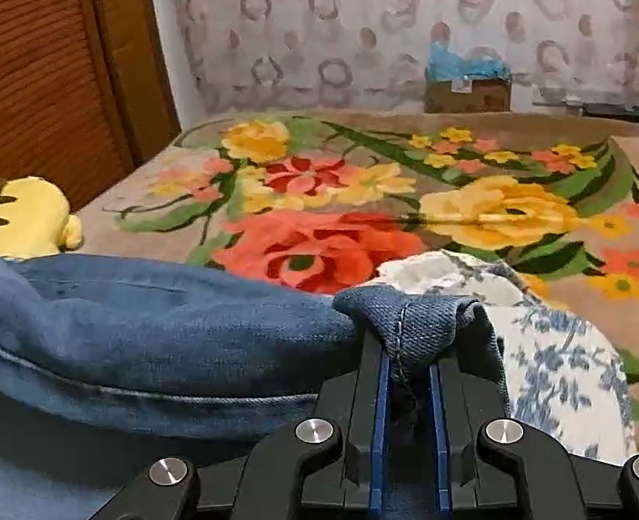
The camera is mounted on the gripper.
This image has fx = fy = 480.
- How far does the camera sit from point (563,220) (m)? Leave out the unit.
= 0.809
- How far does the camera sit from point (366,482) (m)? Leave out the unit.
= 0.070
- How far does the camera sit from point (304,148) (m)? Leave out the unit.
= 1.222
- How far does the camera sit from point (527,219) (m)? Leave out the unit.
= 0.834
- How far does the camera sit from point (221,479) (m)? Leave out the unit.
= 0.073
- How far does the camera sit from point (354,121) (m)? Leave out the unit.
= 1.310
